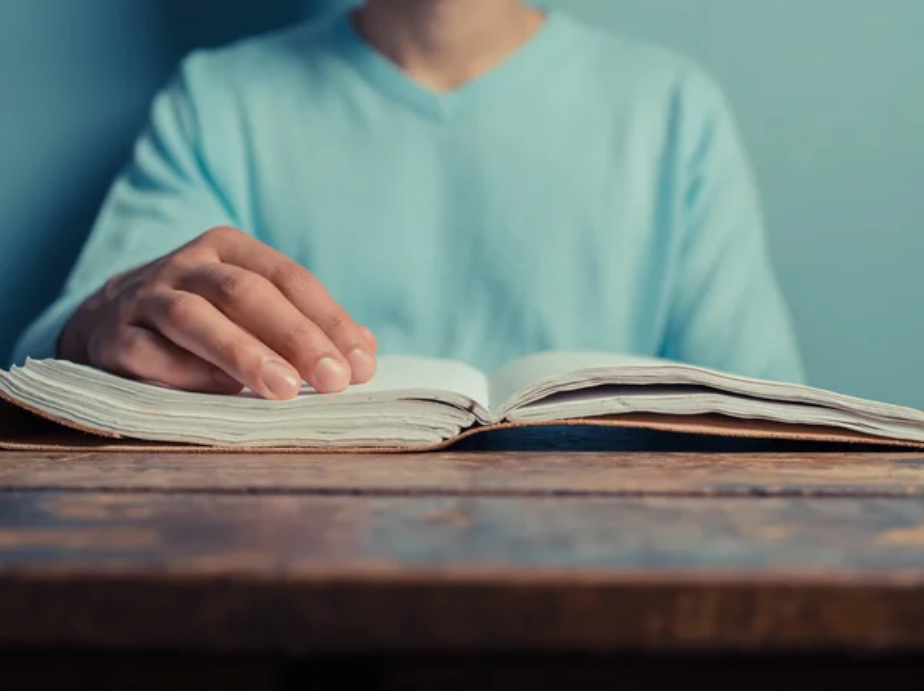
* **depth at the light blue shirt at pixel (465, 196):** 45.0 in
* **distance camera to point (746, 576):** 20.2 in
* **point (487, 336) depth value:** 44.5 in
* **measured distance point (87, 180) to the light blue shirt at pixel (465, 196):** 12.4 in
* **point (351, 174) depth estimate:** 45.0 in
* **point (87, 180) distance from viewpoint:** 48.3 in
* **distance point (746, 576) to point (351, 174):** 26.9 in
